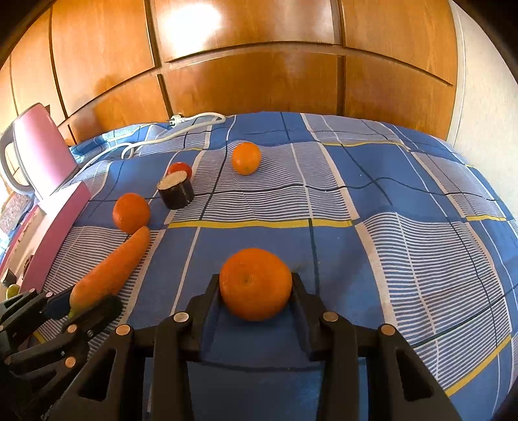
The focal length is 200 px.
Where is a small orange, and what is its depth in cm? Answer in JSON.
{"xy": [247, 154], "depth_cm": 19.9}
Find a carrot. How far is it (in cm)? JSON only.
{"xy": [108, 277], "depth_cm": 11.1}
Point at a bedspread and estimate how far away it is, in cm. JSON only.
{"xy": [387, 225], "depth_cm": 13.0}
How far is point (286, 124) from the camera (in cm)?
30.4
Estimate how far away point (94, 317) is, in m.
0.086
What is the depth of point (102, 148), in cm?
39.8
